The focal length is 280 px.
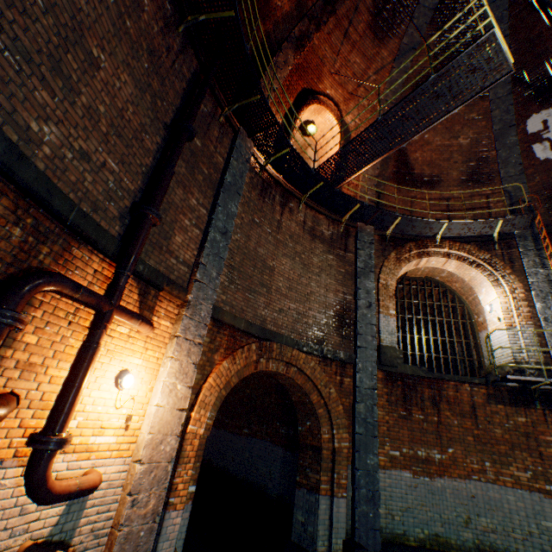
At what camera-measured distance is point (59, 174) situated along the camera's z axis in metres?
3.19

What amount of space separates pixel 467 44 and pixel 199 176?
1181 centimetres

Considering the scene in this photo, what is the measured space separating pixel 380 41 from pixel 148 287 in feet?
40.4

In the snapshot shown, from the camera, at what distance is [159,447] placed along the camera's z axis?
14.4ft

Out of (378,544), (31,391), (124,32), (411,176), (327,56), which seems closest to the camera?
(31,391)

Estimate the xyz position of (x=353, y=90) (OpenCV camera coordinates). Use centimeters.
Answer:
(303, -725, 1082)

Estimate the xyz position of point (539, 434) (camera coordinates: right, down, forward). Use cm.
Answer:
(693, 416, 726)

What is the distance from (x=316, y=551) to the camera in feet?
20.2

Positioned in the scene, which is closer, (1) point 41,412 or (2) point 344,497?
(1) point 41,412

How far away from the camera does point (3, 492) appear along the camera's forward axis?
2.80 m

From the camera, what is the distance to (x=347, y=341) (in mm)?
8438

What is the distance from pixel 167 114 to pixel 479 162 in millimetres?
11644

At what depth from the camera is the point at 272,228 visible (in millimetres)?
8258

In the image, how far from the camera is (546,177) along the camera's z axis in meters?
9.78

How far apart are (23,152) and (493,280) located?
12.0 metres

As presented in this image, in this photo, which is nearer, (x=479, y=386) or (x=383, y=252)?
(x=479, y=386)

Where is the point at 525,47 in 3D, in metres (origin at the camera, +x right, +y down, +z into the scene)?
(8.86, -8.10, 9.80)

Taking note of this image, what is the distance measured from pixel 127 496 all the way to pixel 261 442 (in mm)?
6721

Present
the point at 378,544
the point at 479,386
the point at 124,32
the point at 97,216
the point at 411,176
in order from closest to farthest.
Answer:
the point at 97,216 < the point at 124,32 < the point at 378,544 < the point at 479,386 < the point at 411,176

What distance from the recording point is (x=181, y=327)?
502 cm

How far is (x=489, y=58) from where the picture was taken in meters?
5.45

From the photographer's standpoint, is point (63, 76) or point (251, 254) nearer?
point (63, 76)

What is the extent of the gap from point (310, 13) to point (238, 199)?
7.06 meters
